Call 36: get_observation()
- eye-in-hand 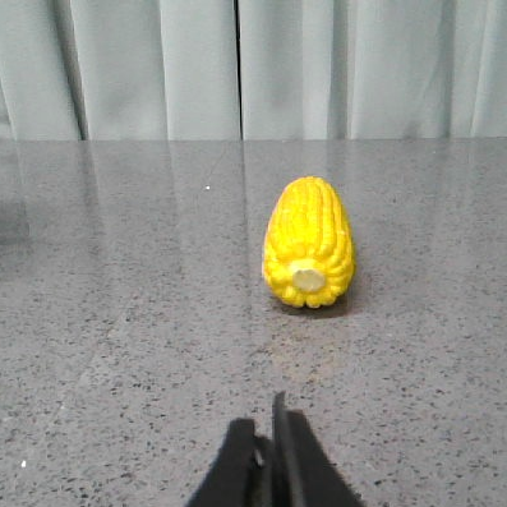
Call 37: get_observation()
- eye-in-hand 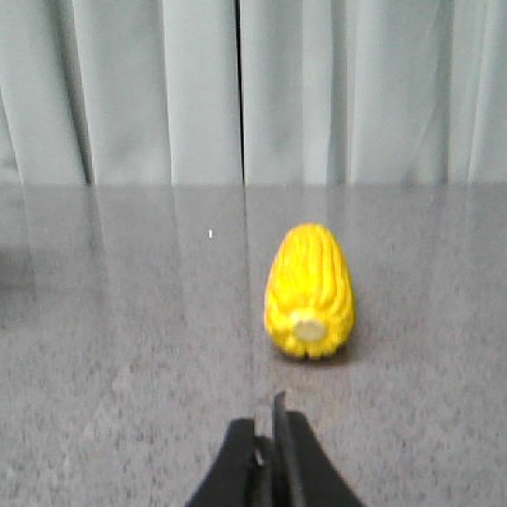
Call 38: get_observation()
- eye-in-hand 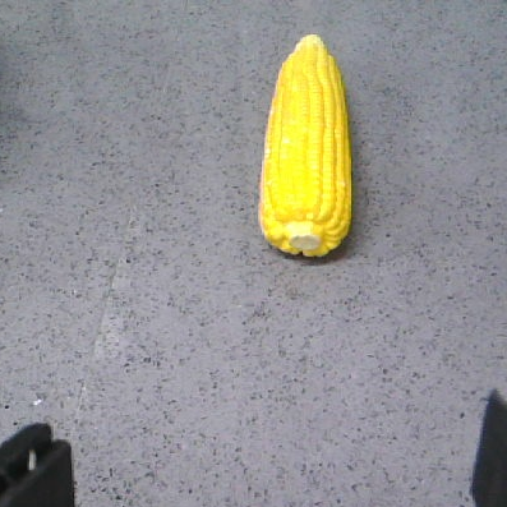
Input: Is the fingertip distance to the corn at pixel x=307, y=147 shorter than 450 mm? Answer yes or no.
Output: yes
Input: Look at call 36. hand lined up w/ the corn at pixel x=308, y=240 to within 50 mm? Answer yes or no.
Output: yes
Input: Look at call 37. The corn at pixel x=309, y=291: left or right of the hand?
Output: My answer: right.
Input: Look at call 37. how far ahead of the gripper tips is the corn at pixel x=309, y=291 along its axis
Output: Approximately 223 mm.
